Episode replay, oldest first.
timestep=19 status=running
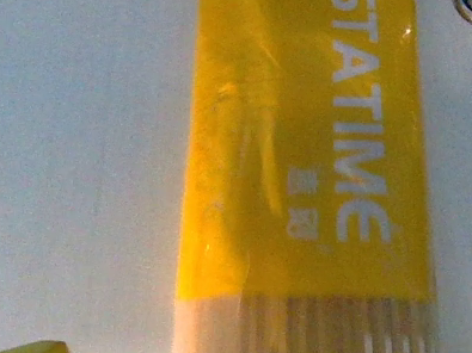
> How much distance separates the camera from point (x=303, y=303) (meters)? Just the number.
0.124
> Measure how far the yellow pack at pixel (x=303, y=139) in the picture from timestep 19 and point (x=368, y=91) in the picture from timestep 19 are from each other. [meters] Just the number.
0.028
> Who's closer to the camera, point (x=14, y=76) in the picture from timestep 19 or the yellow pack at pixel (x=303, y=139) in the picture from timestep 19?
yellow pack at pixel (x=303, y=139) in the picture from timestep 19
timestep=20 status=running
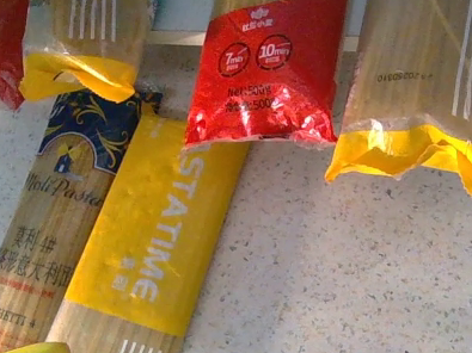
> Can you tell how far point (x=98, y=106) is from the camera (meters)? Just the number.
0.352
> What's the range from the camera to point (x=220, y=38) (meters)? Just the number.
0.267
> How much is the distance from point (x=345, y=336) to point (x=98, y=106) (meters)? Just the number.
0.234
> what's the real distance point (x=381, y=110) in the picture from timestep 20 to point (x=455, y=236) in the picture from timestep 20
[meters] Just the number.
0.112
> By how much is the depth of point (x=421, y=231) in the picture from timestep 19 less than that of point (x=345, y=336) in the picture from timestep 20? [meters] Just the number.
0.139
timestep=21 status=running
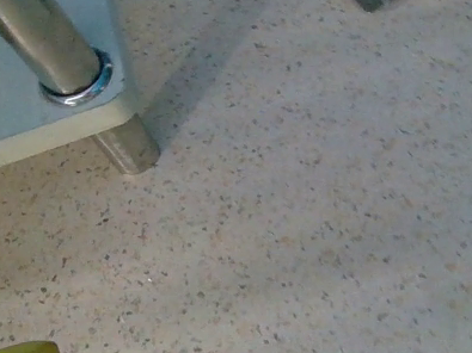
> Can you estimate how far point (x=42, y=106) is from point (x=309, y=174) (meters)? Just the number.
0.124
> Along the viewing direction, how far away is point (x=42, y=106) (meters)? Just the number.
0.199
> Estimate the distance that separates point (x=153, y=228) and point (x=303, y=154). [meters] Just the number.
0.085
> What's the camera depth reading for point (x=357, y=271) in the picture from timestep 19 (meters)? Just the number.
0.127
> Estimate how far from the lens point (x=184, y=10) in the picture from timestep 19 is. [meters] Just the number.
0.202
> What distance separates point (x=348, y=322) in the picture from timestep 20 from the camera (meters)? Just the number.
0.278
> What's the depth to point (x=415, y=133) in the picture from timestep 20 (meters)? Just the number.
0.210
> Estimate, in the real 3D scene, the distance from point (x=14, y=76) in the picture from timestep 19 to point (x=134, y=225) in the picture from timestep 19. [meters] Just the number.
0.084
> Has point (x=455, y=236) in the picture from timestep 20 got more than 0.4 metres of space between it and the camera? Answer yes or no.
no
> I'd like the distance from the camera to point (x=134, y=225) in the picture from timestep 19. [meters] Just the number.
0.170
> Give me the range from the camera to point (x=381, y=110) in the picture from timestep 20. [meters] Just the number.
0.216
